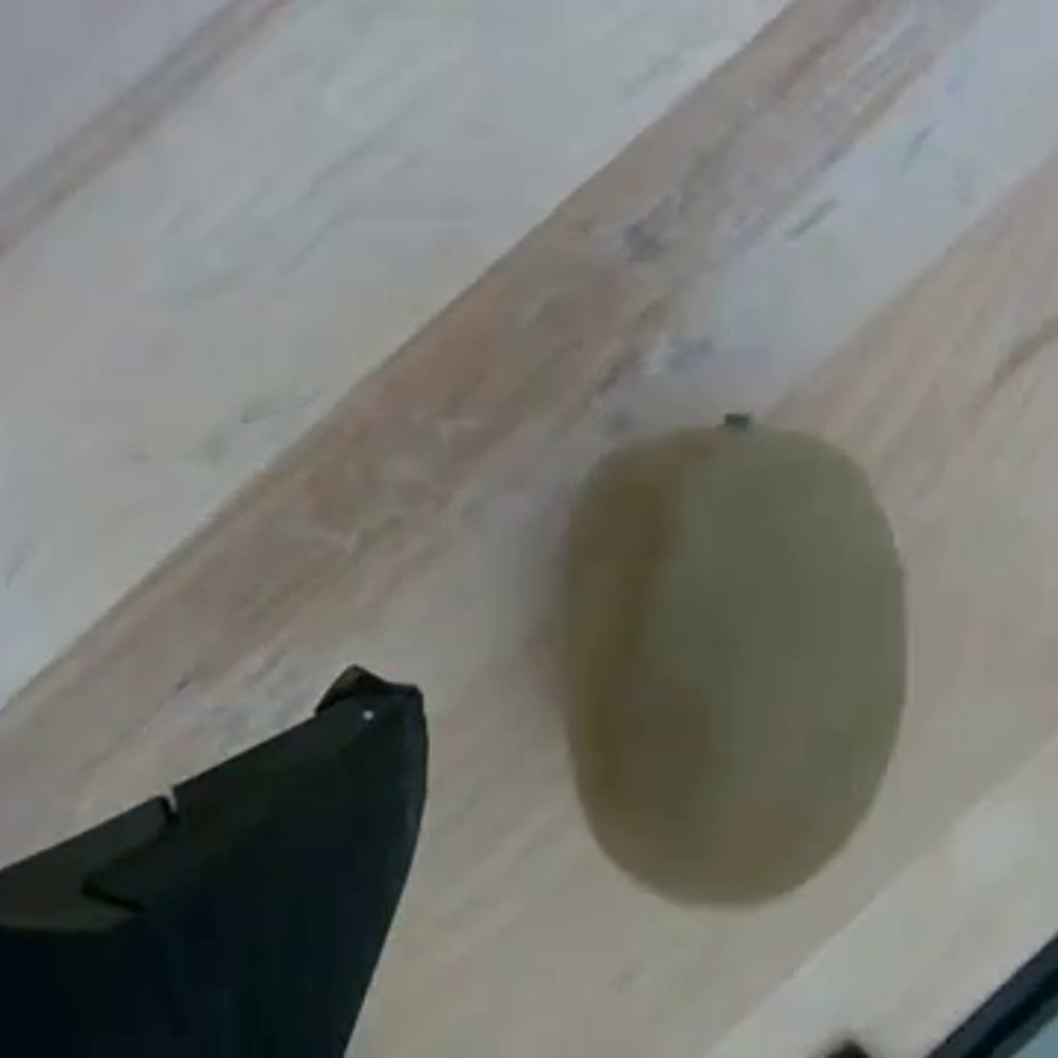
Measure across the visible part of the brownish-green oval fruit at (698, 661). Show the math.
Real size ≈ 4.8 cm
Edges: (562, 661), (906, 661)
Size in the image = 906 - 562 = 344 px
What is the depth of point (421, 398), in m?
0.143
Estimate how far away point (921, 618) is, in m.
0.178
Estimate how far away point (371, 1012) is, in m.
0.168
